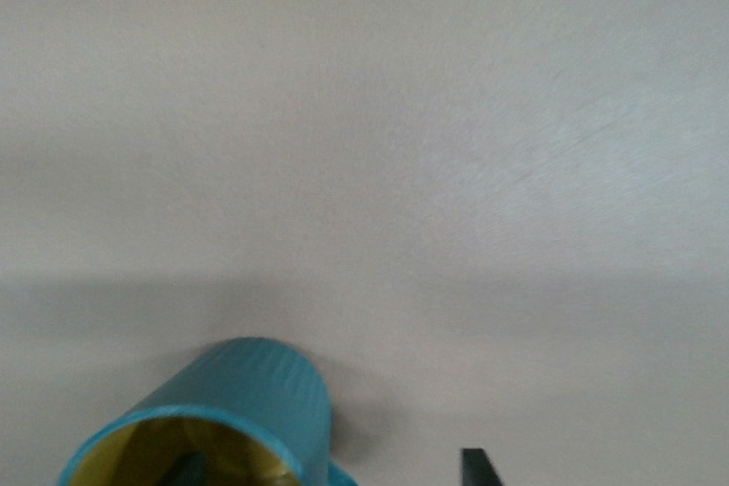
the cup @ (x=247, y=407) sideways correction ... 2.6 cm to the left
